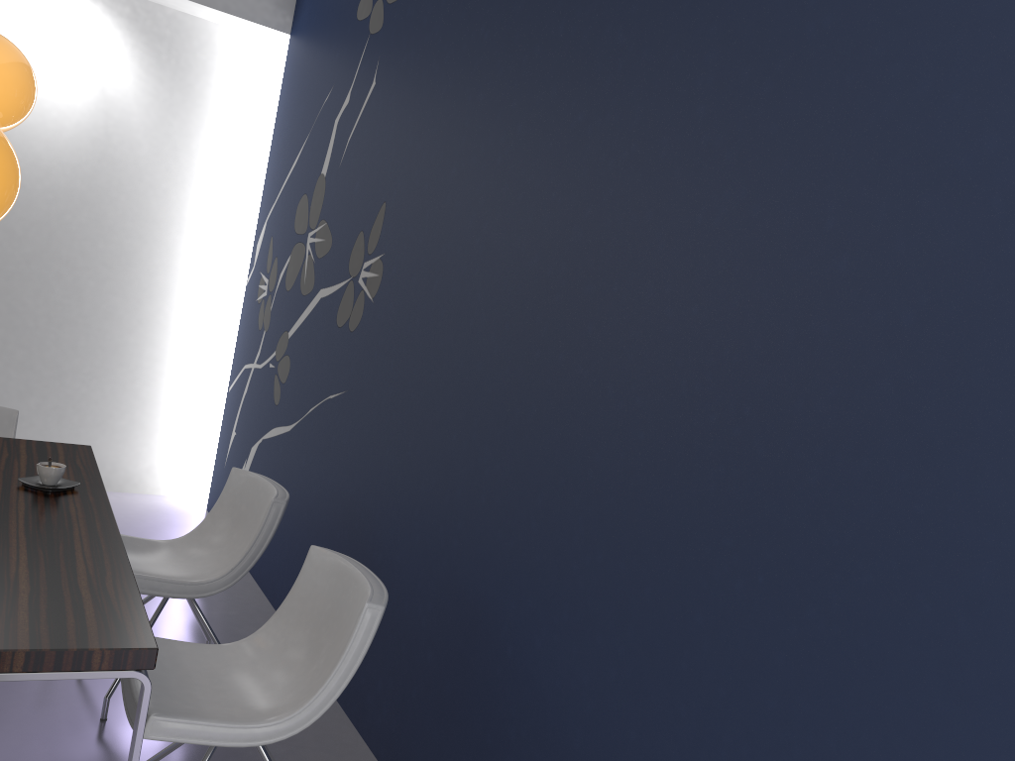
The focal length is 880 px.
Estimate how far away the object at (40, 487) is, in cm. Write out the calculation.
Edges: (18, 479), (78, 485)
Actual size ≈ 19.8 cm
Size in pixels = √((78 - 18)² + (485 - 479)²) = 60 px
Distance = focal length · actual size / size in pixels = 880 · 19.8 / 60 = 290.4 cm
